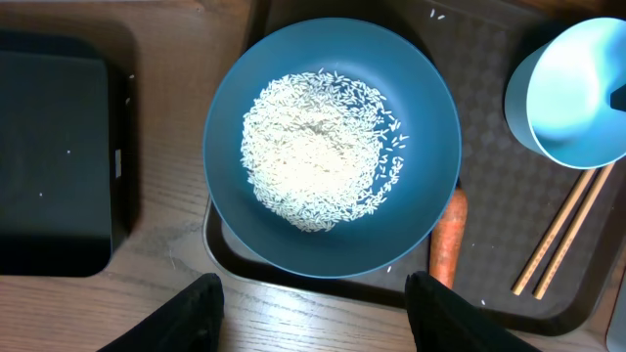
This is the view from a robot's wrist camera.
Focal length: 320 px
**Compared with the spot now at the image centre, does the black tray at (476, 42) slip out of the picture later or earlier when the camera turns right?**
later

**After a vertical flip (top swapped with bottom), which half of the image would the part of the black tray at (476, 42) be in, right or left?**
right

